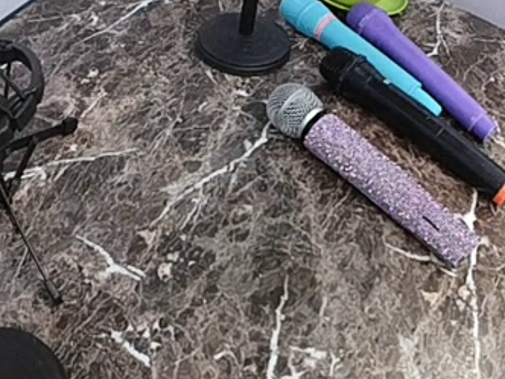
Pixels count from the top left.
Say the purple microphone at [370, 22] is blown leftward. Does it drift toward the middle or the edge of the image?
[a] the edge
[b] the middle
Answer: [b]
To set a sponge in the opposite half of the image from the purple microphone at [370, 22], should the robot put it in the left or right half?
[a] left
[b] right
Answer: [a]
